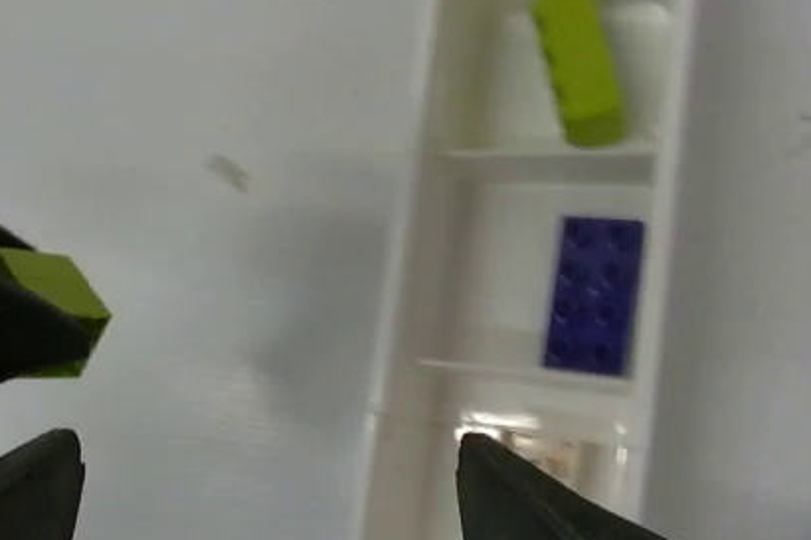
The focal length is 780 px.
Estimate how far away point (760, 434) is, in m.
0.29
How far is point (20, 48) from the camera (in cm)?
48.7
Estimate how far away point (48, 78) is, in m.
0.47
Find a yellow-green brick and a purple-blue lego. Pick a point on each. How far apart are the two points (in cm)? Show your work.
Yellow-green brick: at (566, 12), depth: about 30.7 cm
Purple-blue lego: at (602, 250), depth: about 30.9 cm
Offset in the image plane: about 9.5 cm
Depth offset = 30.9 - 30.7 = 0.2 cm
Straight-line distance = sqrt(offset in the image plane^2 + depth offset^2) = sqrt(9.5^2 + 0.2^2) = 9.5 cm
